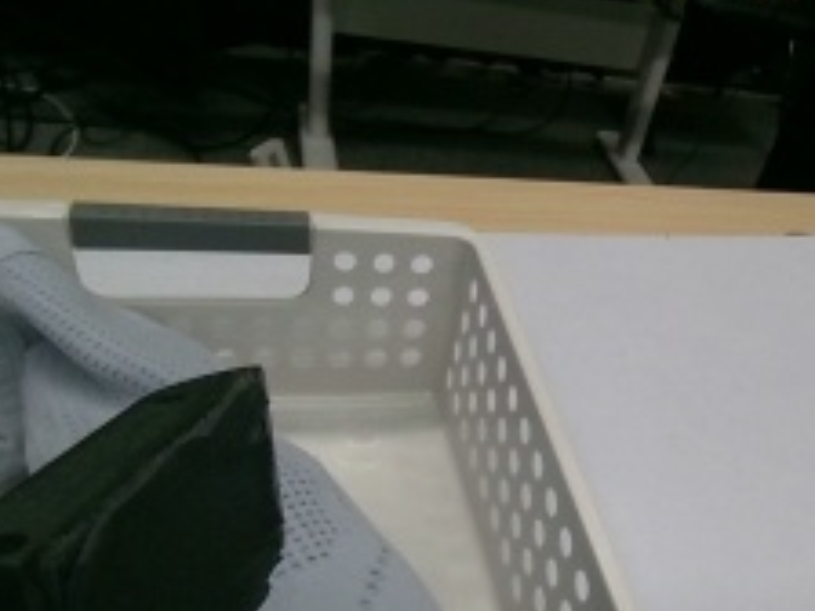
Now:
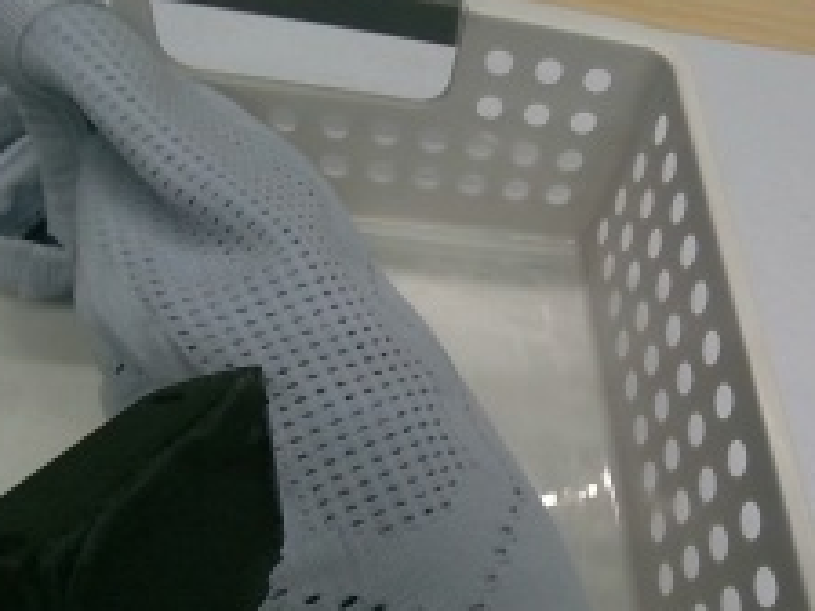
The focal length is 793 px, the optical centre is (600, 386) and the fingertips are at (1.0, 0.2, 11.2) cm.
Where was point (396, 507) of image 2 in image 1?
[286, 559]
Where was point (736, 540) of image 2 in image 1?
[561, 561]
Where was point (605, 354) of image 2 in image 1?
[464, 471]
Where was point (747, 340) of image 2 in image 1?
[544, 415]
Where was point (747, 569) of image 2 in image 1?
[570, 579]
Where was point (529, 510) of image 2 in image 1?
[395, 563]
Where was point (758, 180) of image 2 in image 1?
[579, 330]
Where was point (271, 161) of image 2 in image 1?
[176, 346]
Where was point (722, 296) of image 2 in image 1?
[524, 391]
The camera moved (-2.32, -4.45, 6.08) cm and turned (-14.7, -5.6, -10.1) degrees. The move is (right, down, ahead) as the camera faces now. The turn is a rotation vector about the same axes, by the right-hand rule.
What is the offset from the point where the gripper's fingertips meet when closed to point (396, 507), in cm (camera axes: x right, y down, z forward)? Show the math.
Match in image 1: (286, 559)
Lens distortion: small
Corrected for the turn = (286, 559) rotated by (14.7, 5.6, 10.1) degrees = (370, 303)
Disparity in y = 303 - 507 = -204 px
Pixels from centre = 303 - 386 = -83 px
Depth = (focal length × move down - pixels from centre × move ahead) / disparity = (793 × (-4.45) - (-83) × 6.08) / (-204) = (-3528.85 - (-504.64)) / (-204) = -3024.21 / (-204) = 14.8 cm
Right of the camera = (x - centre x) × depth / focal length = (396 - 600) × 14.8 / 793 = -3.8 cm
Down from the camera = (y - centre y) × depth / focal length = (507 - 386) × 14.8 / 793 = 2.3 cm
From the fingertips = (right, down, depth) - fingertips = (-3.8, 2.3, 14.8) - (1.0, 0.2, 11.2) = (-4.8, 2.1, 3.6) cm
Between the fingers? no
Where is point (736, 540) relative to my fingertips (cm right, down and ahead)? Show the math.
Match in image 1: (561, 561)
Lens distortion: small
Corrected for the turn = (561, 561) rotated by (14.7, 5.6, 10.1) degrees = (627, 353)
Disparity in y = 353 - 540 = -187 px
Pixels from centre = 353 - 386 = -33 px
Depth = (focal length × move down - pixels from centre × move ahead) / disparity = (793 × (-4.45) - (-33) × 6.08) / (-187) = (-3528.85 - (-200.64)) / (-187) = -3328.21 / (-187) = 17.8 cm
Right of the camera = (x - centre x) × depth / focal length = (736 - 600) × 17.8 / 793 = 3.1 cm
Down from the camera = (y - centre y) × depth / focal length = (540 - 386) × 17.8 / 793 = 3.5 cm
From the fingertips = (right, down, depth) - fingertips = (3.1, 3.5, 17.8) - (1.0, 0.2, 11.2) = (2.1, 3.3, 6.6) cm
Between the fingers? no
